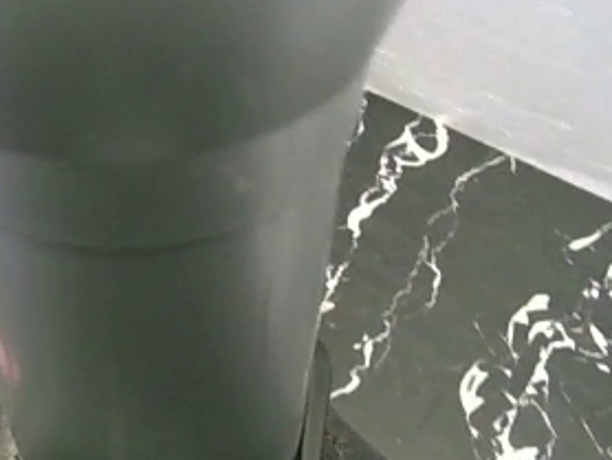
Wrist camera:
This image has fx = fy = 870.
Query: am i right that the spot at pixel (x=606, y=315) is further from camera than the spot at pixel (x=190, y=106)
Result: Yes.
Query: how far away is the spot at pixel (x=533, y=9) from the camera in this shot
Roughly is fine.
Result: 17 inches.
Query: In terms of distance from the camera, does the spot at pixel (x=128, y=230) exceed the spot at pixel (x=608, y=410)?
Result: No.
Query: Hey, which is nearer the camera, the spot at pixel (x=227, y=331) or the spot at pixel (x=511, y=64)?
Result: The spot at pixel (x=227, y=331).
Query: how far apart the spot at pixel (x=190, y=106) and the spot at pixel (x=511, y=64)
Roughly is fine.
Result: 17 inches.
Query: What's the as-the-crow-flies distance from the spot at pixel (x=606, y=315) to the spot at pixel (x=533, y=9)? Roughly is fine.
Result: 6 inches.
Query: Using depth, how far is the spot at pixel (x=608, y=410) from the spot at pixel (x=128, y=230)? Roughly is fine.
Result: 16 inches.
